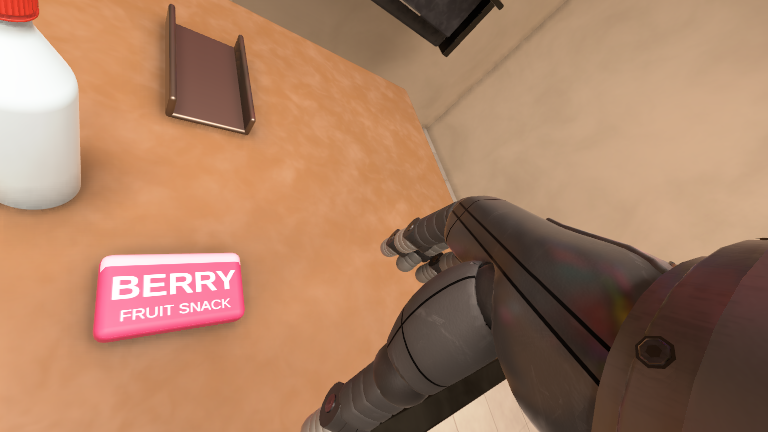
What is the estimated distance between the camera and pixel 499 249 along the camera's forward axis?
0.076 meters

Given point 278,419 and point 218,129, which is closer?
point 278,419

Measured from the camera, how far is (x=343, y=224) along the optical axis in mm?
465

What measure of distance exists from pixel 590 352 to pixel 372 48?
223.5 cm

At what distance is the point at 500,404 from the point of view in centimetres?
174.0

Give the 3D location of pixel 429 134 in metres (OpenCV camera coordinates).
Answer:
(0.437, -0.783, 2.885)

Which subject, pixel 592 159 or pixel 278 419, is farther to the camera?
pixel 592 159

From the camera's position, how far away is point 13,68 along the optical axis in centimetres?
16.4

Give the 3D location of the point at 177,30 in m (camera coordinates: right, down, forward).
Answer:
(-0.296, -0.266, 0.430)

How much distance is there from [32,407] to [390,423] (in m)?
0.301

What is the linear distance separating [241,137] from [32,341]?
0.957 ft

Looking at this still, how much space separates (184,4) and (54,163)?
397 millimetres

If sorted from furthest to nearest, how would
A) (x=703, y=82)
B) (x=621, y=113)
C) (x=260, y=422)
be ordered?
(x=621, y=113)
(x=703, y=82)
(x=260, y=422)

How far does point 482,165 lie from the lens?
2.452 metres

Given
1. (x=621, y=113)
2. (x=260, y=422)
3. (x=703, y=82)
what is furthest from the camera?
(x=621, y=113)

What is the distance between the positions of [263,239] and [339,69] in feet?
1.586

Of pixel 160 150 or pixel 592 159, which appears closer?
pixel 160 150

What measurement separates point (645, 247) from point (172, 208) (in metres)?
2.177

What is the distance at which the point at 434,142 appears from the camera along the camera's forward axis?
283.4 cm

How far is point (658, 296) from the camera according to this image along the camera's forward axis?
0.142 ft

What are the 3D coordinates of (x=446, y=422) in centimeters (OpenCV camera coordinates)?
(30.1, 99.3, 144.5)

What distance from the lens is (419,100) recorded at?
8.326ft

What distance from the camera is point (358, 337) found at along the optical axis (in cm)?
38.8
